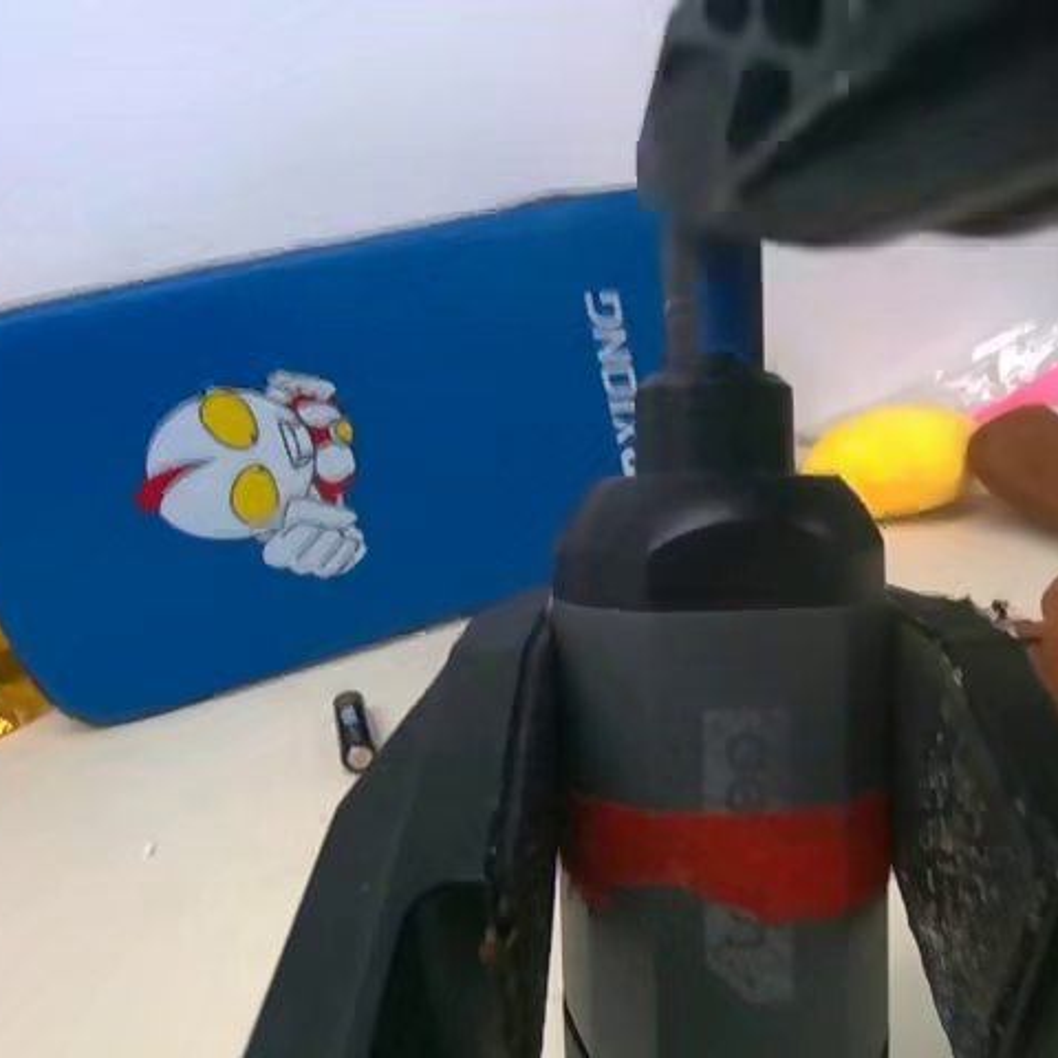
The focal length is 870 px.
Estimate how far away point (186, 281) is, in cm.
37.9
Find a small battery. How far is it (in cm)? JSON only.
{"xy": [351, 710], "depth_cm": 35.5}
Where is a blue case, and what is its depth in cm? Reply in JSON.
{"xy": [219, 479], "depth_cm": 39.5}
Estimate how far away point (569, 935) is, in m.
0.09
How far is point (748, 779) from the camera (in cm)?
7.9
